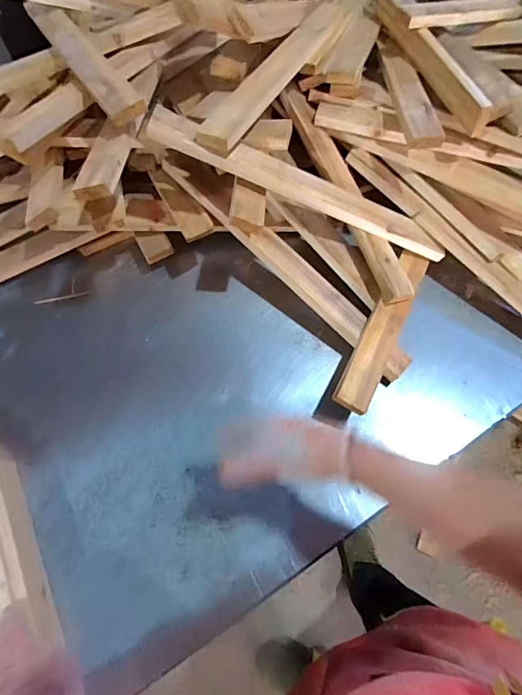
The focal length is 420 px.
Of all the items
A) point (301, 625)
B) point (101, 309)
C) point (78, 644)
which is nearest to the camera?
point (78, 644)

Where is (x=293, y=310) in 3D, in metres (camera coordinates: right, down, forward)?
(0.058, -0.066, 0.741)

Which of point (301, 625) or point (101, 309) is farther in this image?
point (301, 625)

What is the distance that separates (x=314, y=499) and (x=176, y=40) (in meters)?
0.842

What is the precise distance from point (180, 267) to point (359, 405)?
41.4cm

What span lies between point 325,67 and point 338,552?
122.1cm

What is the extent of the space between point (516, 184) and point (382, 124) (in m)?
0.247

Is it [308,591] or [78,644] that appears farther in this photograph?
[308,591]

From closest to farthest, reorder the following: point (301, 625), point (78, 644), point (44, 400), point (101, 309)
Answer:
point (78, 644)
point (44, 400)
point (101, 309)
point (301, 625)

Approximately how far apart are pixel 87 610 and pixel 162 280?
1.713 ft

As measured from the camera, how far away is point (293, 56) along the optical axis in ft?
2.373

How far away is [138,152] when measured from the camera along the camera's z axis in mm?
756

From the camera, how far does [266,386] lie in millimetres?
672

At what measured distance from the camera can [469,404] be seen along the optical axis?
667 mm

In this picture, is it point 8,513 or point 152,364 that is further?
point 152,364

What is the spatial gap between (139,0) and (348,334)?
657mm

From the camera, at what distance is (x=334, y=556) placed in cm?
122.9

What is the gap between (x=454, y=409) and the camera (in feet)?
2.199

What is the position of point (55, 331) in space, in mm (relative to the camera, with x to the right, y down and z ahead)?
(-355, -27, 718)

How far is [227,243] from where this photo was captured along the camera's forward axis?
0.772 metres

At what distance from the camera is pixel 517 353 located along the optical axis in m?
0.694

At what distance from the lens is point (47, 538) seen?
0.591 meters

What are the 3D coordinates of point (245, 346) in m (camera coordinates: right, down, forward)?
(-0.026, -0.002, 0.705)
